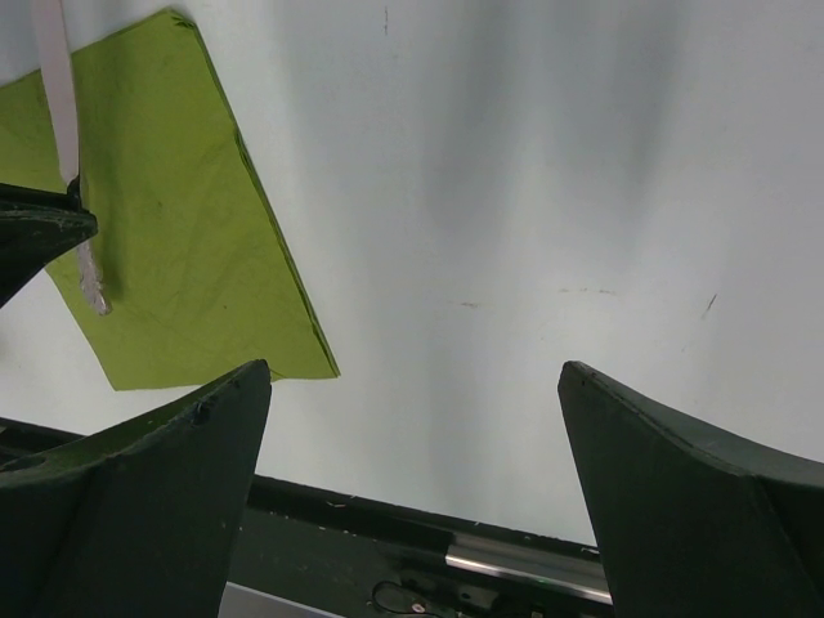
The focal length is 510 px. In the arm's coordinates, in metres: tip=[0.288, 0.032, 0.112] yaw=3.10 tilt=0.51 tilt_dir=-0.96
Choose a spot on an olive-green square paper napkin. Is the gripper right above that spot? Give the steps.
Olive-green square paper napkin: at (204, 290)
Spot straight below the gripper: (484, 252)
Offset right in the picture ≈ -0.164 m
Offset up in the picture ≈ -0.042 m
Picture right, in the arm's axes = (cos(yaw), sin(yaw)) = (cos(3.10), sin(3.10)) = (-0.999, 0.042)
Picture up, in the arm's axes = (-sin(yaw), cos(yaw)) = (-0.042, -0.999)
Move = offset right × picture right + offset up × picture up = -0.164 × (-0.999, 0.042) + (-0.042) × (-0.042, -0.999) = (0.166, 0.035) m
New position = tip + move = (0.288, 0.032) + (0.166, 0.035) = (0.454, 0.067) m
Distance to move = √(0.166² + 0.035²) = 0.170 m
Lined up (within 0.02 m)? 0.170 ≥ 0.02, so no
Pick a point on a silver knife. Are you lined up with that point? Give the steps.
Silver knife: at (61, 61)
Spot straight below the gripper: (484, 252)
Offset right in the picture ≈ -0.220 m
Offset up in the picture ≈ 0.080 m
Picture right, in the arm's axes = (cos(yaw), sin(yaw)) = (cos(3.10), sin(3.10)) = (-0.999, 0.042)
Picture up, in the arm's axes = (-sin(yaw), cos(yaw)) = (-0.042, -0.999)
Move = offset right × picture right + offset up × picture up = -0.220 × (-0.999, 0.042) + 0.080 × (-0.042, -0.999) = (0.216, -0.089) m
New position = tip + move = (0.288, 0.032) + (0.216, -0.089) = (0.504, -0.057) m
Distance to move = √(0.216² + (-0.089)²) = 0.234 m
Lined up (within 0.02 m)? 0.234 ≥ 0.02, so no
